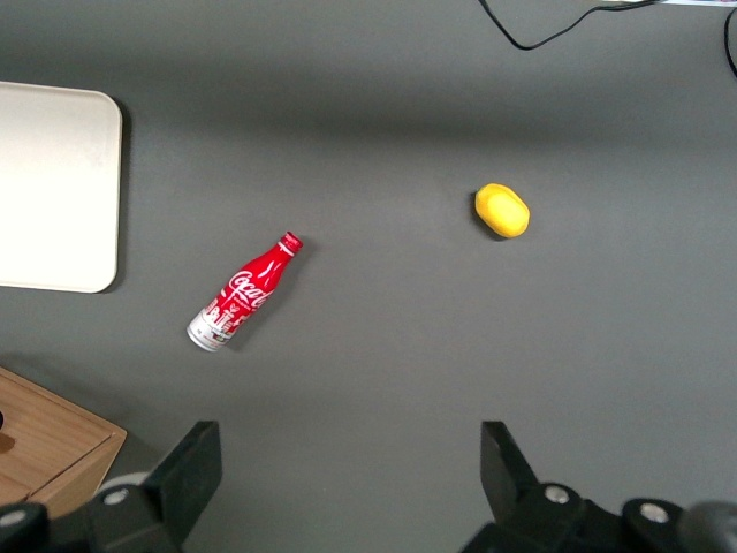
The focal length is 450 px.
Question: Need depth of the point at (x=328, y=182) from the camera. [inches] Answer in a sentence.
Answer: Seen from the camera, the point at (x=328, y=182) lies at a depth of 24.7 in.

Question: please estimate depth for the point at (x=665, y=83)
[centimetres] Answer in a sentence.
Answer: The distance between the lens and the point at (x=665, y=83) is 64.1 cm.

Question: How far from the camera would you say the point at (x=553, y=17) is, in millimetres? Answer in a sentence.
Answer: The point at (x=553, y=17) sits 626 mm from the camera.

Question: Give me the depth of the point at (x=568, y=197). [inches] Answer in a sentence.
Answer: In camera coordinates, the point at (x=568, y=197) has a depth of 25.5 in.

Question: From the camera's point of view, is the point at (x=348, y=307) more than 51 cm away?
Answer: yes

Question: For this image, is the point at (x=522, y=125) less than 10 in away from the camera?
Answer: no

